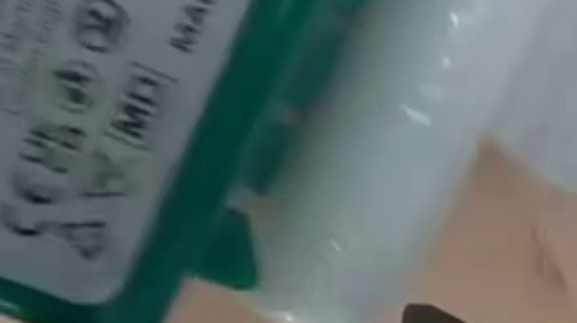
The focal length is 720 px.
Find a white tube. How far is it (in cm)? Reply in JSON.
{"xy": [427, 96], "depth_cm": 9.4}
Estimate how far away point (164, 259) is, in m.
0.086
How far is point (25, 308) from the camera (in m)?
0.087
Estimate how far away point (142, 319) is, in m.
0.089
